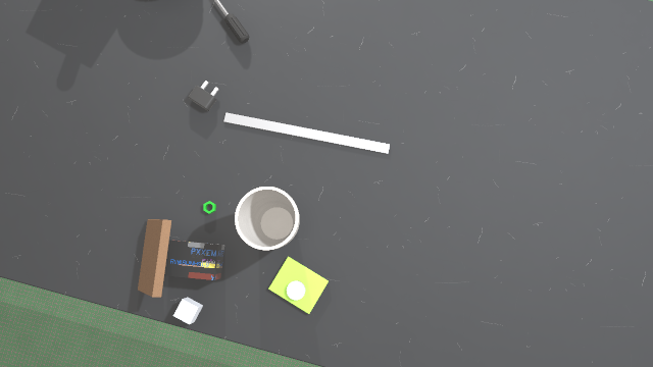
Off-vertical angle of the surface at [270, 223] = 90°
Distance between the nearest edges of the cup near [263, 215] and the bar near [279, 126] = 12.3cm
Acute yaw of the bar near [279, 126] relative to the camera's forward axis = 77°
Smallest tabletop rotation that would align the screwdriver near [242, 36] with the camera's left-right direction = 55°
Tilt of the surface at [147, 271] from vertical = 35°
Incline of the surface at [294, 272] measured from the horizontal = 0°
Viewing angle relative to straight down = 8°
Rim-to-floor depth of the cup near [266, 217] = 13.9cm
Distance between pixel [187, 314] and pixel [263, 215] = 20.3cm
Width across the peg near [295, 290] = 3.2cm
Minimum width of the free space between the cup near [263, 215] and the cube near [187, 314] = 14.6cm
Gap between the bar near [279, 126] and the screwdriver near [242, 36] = 13.1cm
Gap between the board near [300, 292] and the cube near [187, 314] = 11.4cm
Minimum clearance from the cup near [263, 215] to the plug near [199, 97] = 19.7cm
